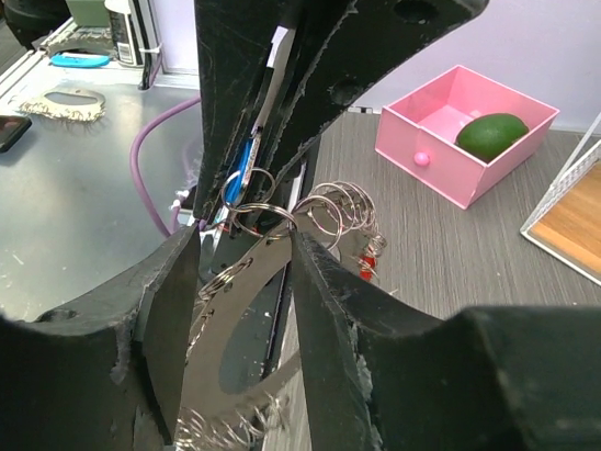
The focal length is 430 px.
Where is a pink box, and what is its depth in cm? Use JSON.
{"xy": [419, 133], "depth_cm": 52.9}
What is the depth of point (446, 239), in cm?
50.0
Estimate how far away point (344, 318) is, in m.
0.073
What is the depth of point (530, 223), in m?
0.490
